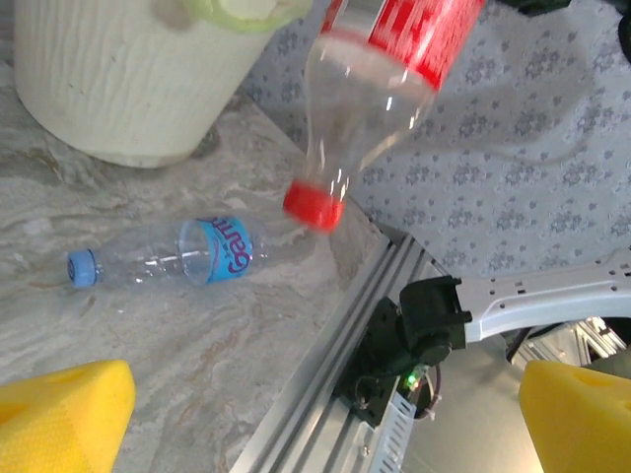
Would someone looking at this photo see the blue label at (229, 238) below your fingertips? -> No.
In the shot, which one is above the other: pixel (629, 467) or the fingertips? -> The fingertips appear above pixel (629, 467) in the shot.
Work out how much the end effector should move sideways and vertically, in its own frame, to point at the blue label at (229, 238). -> Go 9.8 centimeters left and 10.2 centimeters down.
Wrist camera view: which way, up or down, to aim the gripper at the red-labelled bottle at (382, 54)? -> Shift up.
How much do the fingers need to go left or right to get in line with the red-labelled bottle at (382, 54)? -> 2.3 centimeters right, roughly.
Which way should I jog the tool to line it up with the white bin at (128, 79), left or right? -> I'm going with left.
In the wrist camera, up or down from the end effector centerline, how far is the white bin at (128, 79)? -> Looks like 5.0 centimeters up.
